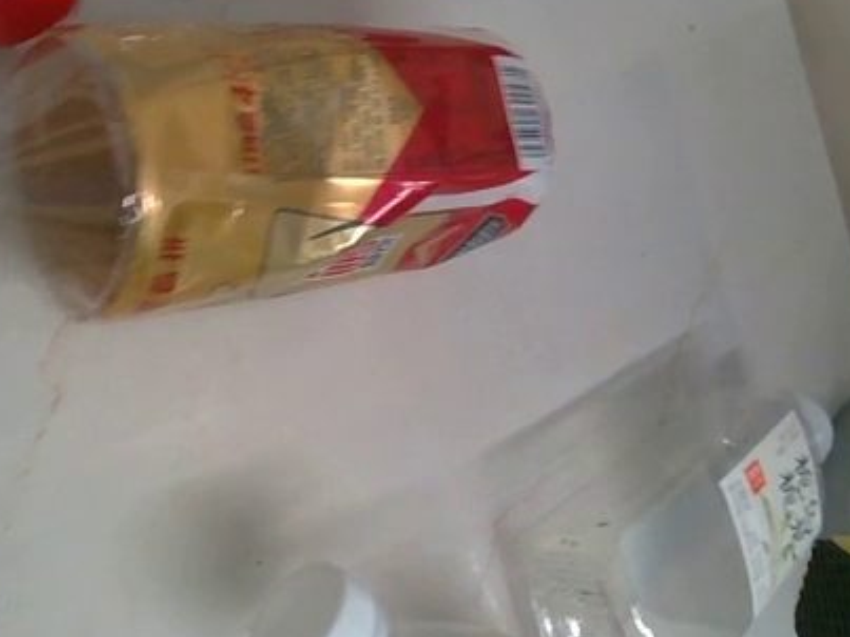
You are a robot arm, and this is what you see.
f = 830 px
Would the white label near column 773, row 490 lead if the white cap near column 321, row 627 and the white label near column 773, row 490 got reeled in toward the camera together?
no

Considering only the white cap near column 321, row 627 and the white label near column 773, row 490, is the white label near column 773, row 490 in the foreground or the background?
the background

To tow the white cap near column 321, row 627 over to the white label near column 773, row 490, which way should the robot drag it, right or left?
right

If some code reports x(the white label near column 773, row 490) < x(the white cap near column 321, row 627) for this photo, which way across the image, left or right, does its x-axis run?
left

